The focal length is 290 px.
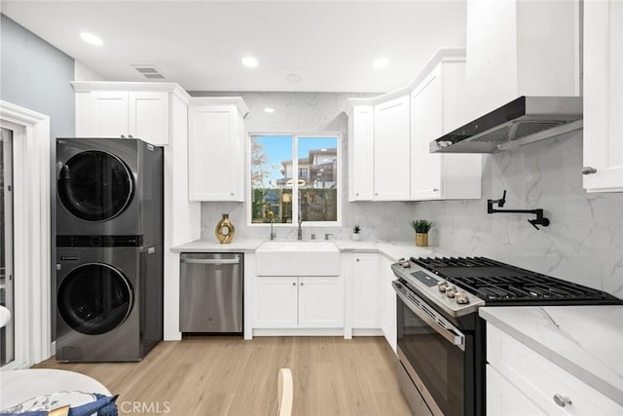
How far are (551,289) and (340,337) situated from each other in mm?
2064

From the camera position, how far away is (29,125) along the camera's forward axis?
243 centimetres

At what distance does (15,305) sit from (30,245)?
493 millimetres

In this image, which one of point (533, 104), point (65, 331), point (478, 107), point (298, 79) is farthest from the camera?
point (298, 79)

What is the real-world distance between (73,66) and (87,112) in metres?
0.45

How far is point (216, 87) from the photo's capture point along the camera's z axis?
3518 mm

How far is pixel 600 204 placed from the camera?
1.33 m

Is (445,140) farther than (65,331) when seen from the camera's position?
No

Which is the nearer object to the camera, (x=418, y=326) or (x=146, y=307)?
(x=418, y=326)

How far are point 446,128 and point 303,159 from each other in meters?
1.95

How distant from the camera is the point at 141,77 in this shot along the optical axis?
3258 millimetres

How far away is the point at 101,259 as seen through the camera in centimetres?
248

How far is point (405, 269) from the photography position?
6.62 ft

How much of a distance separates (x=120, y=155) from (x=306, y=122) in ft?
6.78

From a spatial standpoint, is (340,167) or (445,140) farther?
(340,167)

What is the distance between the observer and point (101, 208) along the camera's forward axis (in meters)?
2.47

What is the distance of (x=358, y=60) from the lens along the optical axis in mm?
2865

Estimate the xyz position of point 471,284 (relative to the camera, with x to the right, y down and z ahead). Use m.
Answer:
(0.79, 0.38, 1.46)

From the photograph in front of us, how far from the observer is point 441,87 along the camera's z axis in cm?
222

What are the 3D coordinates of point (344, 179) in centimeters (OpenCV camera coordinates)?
(41, -36, 372)

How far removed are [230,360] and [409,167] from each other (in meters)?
2.37

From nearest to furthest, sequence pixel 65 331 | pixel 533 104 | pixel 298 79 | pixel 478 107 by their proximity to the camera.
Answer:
pixel 533 104 → pixel 478 107 → pixel 65 331 → pixel 298 79

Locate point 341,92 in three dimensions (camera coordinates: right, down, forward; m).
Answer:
(0.37, -1.43, 3.63)
